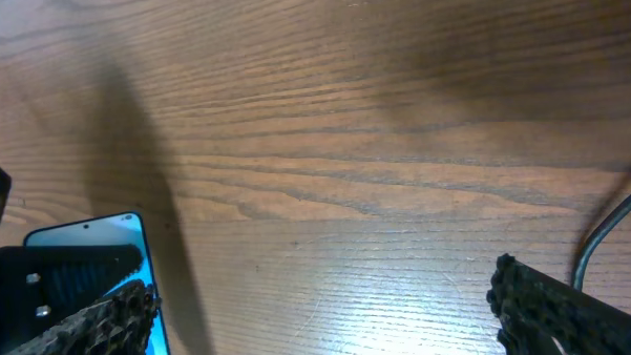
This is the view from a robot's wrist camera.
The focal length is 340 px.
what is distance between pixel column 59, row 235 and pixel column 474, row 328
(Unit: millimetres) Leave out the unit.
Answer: 280
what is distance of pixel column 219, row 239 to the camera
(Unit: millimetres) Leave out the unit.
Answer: 268
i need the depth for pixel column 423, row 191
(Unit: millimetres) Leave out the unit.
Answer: 206
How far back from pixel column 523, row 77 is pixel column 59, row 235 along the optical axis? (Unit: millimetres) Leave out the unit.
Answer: 53
